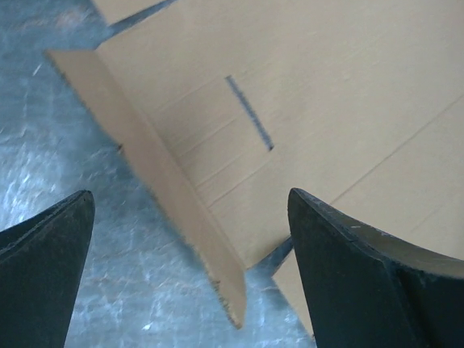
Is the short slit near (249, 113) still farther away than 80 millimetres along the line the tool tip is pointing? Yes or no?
yes
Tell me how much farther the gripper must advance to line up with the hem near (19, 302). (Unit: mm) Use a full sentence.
This photo doesn't show any hem.
